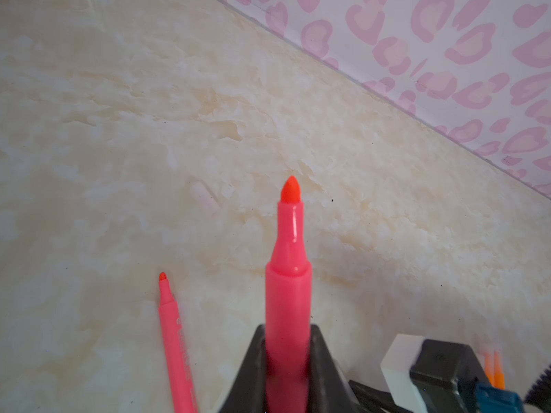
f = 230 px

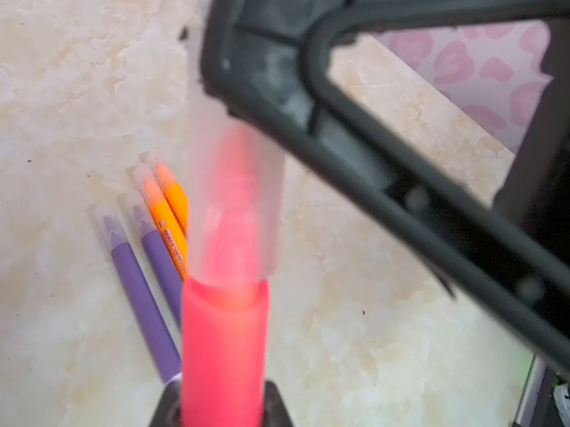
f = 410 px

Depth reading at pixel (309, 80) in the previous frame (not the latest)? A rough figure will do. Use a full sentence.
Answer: Looking through the camera, pixel (309, 80) in the previous frame (not the latest) is about 15 in away.
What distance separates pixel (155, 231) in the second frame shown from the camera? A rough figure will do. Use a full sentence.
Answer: The camera is separated from pixel (155, 231) in the second frame shown by 12 in.
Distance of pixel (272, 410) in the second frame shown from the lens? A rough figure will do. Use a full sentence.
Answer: Pixel (272, 410) in the second frame shown sits 3 in from the camera.
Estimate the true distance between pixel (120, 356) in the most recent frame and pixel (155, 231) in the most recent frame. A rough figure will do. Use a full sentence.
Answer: The vector from pixel (120, 356) in the most recent frame to pixel (155, 231) in the most recent frame has a length of 3 in.
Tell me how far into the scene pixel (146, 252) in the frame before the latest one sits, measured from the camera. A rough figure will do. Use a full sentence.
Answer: The depth of pixel (146, 252) in the frame before the latest one is 9 in.
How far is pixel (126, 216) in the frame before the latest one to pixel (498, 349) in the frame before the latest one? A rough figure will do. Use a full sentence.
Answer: The estimated distance from pixel (498, 349) in the frame before the latest one to pixel (126, 216) in the frame before the latest one is 20 in.
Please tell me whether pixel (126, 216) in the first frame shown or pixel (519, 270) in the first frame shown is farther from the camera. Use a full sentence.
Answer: Of pixel (126, 216) in the first frame shown and pixel (519, 270) in the first frame shown, the one with the larger depth is pixel (519, 270) in the first frame shown.
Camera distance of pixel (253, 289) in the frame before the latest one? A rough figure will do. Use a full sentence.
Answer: The distance between the lens and pixel (253, 289) in the frame before the latest one is 9 in.
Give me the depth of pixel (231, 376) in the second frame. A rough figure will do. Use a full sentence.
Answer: The camera is separated from pixel (231, 376) in the second frame by 3 in.
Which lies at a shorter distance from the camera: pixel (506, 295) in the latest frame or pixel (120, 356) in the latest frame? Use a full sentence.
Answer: Looking at pixel (506, 295) in the latest frame and pixel (120, 356) in the latest frame, the camera sits closer to pixel (506, 295) in the latest frame.
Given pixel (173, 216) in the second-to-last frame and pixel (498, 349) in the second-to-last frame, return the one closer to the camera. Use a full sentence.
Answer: Pixel (173, 216) in the second-to-last frame and pixel (498, 349) in the second-to-last frame differ in depth, and the closer of them is pixel (173, 216) in the second-to-last frame.
